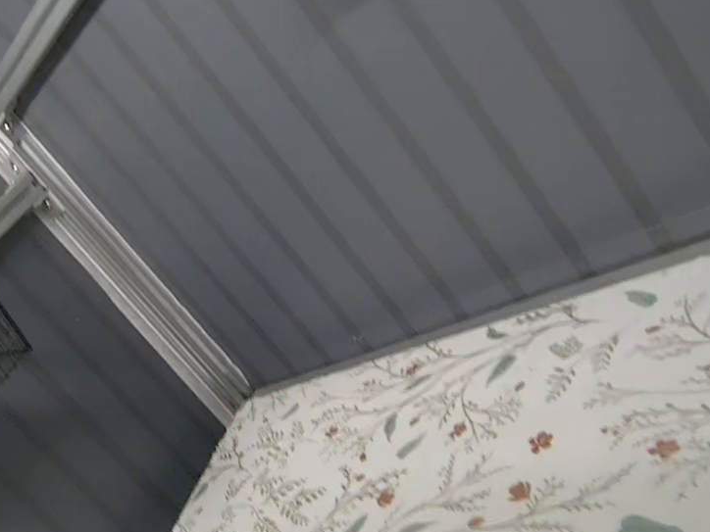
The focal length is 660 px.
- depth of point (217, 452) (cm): 76.7
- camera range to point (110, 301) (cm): 79.5
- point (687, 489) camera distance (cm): 41.8
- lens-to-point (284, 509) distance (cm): 60.3
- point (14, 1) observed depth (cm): 64.4
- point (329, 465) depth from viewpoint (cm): 61.9
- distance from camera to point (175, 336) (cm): 83.9
